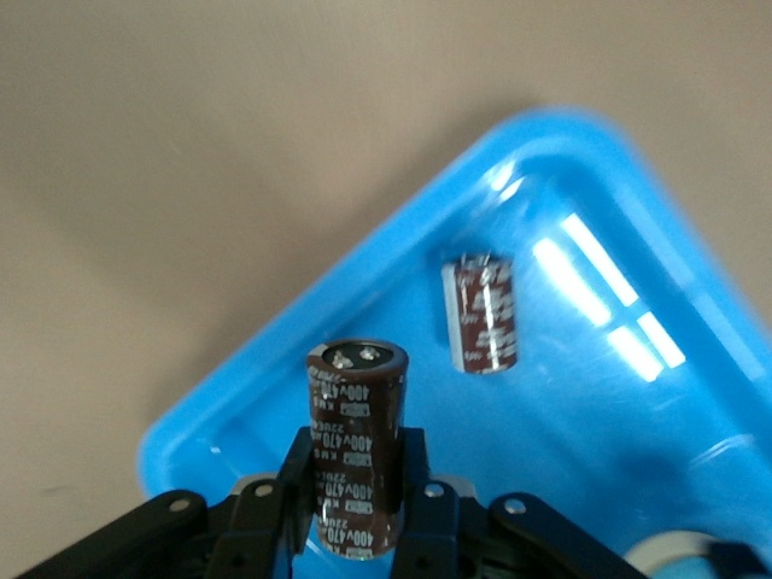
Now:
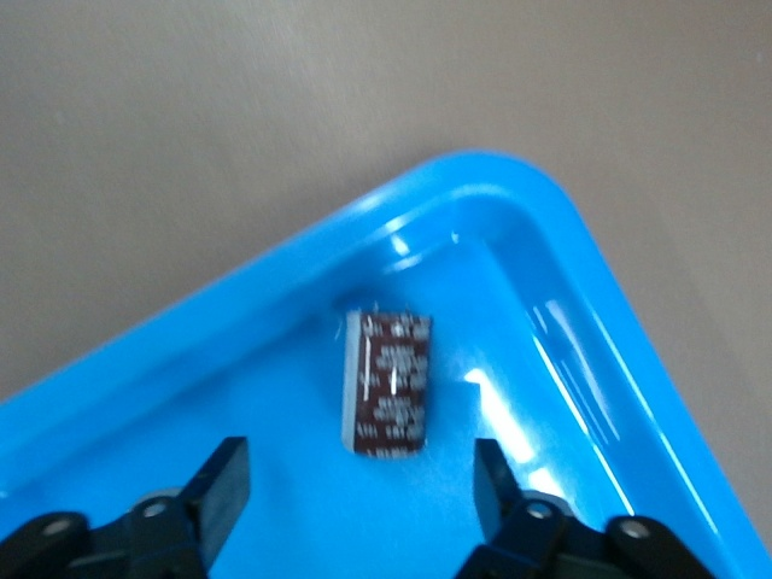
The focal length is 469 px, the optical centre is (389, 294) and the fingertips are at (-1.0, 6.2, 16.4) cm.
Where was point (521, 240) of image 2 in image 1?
[581, 176]
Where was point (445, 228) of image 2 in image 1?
[515, 177]
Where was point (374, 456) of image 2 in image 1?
[481, 373]
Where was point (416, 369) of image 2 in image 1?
[505, 305]
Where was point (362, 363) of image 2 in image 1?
[461, 308]
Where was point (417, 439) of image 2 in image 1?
[512, 355]
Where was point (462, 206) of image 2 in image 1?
[528, 160]
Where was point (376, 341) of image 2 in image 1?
[470, 290]
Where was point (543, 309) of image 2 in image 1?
[605, 224]
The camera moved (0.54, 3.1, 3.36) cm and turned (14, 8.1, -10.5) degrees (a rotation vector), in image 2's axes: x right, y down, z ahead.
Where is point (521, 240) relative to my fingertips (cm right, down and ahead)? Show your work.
In image 1: (581, 176)
Lens distortion: small
With the camera's turn undone = (581, 176) rotated by (-14, -8.1, 10.5) degrees = (511, 324)
Shift in y = 324 − 240 = 84 px
Pixels from centre = 324 − 294 = 30 px
Depth = (focal length × move down − pixels from centre × move ahead) ÷ shift = (469 × 3.1 − 30 × 3.36) ÷ 84 = (1453.9 − 100.8) ÷ 84 = 1353.1 ÷ 84 = 16.1 cm
Right of the camera = (x − centre x) × depth ÷ focal length = (521 − 389) × 16.1 ÷ 469 = 4.5 cm
Down from the camera = (y − centre y) × depth ÷ focal length = (240 − 294) × 16.1 ÷ 469 = -1.9 cm
From the fingertips = (right, down, depth) − fingertips = (4.5, -1.9, 16.1) − (-1.0, 6.2, 16.4) = (5.5, -8.1, -0.3) cm
If I closed now, would that point be between the fingertips? no
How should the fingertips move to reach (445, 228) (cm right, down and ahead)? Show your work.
In image 1: (515, 177)
Lens distortion: small
With the camera's turn undone = (515, 177) rotated by (-14, -8.1, 10.5) degrees = (452, 313)
Shift in y = 313 − 228 = 85 px
Pixels from centre = 313 − 294 = 19 px
Depth = (focal length × move down − pixels from centre × move ahead) ÷ shift = (469 × 3.1 − 19 × 3.36) ÷ 85 = (1453.9 − 63.84) ÷ 85 = 1390.06 ÷ 85 = 16.4 cm
Right of the camera = (x − centre x) × depth ÷ focal length = (445 − 389) × 16.4 ÷ 469 = 2.0 cm
Down from the camera = (y − centre y) × depth ÷ focal length = (228 − 294) × 16.4 ÷ 469 = -2.3 cm
From the fingertips = (right, down, depth) − fingertips = (2.0, -2.3, 16.4) − (-1.0, 6.2, 16.4) = (3.0, -8.5, 0.0) cm
If I closed now, would that point be between the fingertips? no
